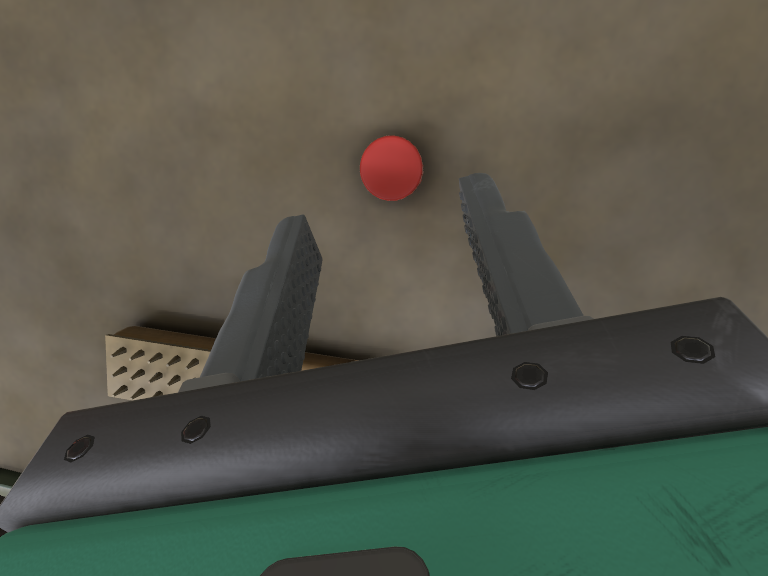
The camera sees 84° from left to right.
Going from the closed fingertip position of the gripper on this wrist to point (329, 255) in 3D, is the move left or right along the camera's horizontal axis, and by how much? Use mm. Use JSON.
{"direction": "left", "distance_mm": 27}

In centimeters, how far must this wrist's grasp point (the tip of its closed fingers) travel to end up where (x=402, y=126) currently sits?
6.0

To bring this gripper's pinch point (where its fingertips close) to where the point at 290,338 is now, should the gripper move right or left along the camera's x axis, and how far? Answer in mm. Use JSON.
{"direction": "left", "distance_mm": 25}

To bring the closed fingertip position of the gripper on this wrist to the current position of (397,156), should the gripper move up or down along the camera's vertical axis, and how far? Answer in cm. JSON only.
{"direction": "up", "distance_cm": 2.9}

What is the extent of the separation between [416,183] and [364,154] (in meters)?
0.024

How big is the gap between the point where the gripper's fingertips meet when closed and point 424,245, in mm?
51

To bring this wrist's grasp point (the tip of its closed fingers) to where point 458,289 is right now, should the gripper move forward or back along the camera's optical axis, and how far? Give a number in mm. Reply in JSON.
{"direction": "forward", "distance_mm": 50}

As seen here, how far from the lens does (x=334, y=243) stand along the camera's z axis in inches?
7.97

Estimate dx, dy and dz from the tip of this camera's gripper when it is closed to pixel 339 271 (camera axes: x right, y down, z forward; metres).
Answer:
(-0.022, 0.016, 0.055)

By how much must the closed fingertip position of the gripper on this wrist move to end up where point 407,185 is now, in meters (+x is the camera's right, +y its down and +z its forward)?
(0.009, -0.018, 0.024)

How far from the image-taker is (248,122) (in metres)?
0.194

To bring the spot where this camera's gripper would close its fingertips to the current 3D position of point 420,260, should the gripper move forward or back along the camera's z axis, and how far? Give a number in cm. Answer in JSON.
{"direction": "forward", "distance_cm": 4.9}

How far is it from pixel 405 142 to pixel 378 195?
0.077ft

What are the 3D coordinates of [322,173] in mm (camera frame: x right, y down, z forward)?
(-28, -52, 196)

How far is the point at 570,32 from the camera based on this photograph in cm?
17.2

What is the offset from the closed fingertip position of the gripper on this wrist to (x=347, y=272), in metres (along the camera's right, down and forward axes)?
(-0.018, 0.016, 0.054)

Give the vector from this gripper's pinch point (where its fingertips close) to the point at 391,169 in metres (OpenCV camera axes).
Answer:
(0.002, -0.025, 0.024)

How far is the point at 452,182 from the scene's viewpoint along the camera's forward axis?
191mm

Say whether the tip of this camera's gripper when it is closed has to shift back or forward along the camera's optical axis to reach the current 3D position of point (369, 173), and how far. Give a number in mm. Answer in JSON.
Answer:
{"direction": "forward", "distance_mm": 25}
